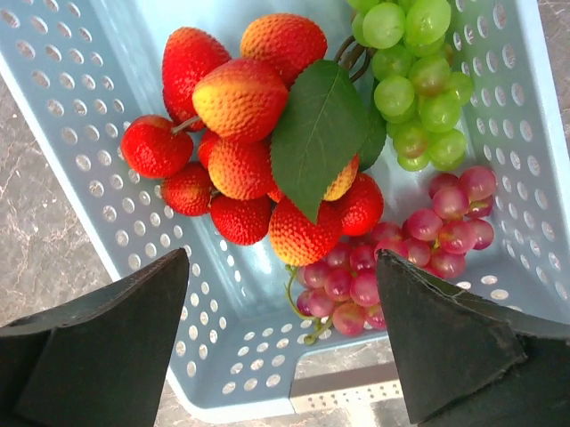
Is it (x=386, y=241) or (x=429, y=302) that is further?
(x=386, y=241)

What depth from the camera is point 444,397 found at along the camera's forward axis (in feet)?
0.283

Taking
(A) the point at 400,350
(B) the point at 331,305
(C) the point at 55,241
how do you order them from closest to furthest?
(A) the point at 400,350 → (B) the point at 331,305 → (C) the point at 55,241

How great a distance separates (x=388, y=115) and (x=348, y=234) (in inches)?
2.61

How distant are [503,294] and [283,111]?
151mm

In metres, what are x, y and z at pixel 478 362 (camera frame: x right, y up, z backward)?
(0.040, -0.031, -0.071)

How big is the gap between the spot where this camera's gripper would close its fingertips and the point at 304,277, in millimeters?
80

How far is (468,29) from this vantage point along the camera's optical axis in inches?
6.07

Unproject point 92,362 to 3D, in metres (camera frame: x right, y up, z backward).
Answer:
(-0.042, -0.032, -0.075)

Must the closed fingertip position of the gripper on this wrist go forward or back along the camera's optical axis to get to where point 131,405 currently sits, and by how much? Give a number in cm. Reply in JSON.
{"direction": "back", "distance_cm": 5.5}

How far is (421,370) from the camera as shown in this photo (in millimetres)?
100

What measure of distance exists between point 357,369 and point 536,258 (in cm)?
10.5

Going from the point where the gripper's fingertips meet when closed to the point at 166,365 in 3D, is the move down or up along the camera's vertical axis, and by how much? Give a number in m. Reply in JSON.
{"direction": "down", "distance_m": 0.037}

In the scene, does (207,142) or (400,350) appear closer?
(400,350)

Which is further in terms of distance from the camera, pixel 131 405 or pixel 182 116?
pixel 182 116

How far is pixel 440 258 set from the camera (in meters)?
0.189

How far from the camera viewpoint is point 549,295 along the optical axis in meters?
0.167

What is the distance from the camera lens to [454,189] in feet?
0.607

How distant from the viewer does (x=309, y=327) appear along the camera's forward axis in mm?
228

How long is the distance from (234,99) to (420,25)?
83 mm

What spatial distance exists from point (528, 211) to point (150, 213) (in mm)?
203

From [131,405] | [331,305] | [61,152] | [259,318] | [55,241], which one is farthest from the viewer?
[55,241]

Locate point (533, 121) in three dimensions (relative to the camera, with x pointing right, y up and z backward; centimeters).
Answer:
(9.6, 3.6, -13.3)

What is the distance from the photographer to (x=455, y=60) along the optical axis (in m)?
0.172

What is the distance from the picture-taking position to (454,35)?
0.549 feet

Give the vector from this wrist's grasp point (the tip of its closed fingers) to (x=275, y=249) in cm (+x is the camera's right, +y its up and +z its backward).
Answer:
(-0.3, -0.1, -3.1)

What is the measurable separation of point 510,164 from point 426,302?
0.105 m
